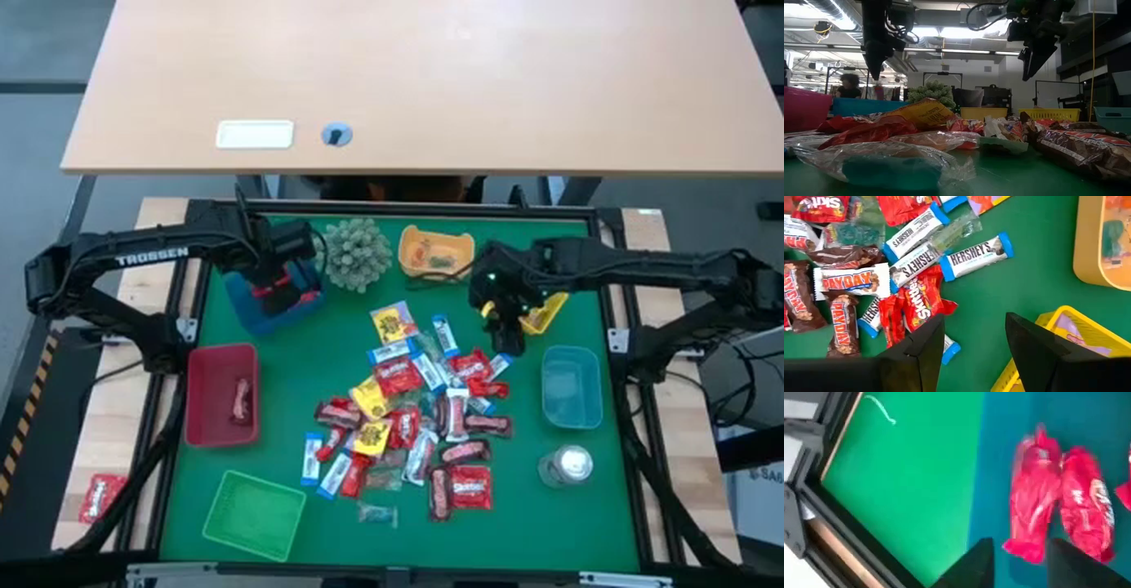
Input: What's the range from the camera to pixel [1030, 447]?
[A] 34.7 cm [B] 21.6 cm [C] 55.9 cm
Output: [B] 21.6 cm
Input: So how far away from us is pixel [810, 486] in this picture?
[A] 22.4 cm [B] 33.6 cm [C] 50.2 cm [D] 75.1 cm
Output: [B] 33.6 cm
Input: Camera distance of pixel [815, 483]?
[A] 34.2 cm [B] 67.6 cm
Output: [A] 34.2 cm
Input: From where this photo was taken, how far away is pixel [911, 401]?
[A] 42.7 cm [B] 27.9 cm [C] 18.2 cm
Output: [B] 27.9 cm
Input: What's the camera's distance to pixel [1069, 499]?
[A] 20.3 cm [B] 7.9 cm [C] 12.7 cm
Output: [A] 20.3 cm
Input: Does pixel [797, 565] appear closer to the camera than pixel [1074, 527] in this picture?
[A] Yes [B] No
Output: [B] No
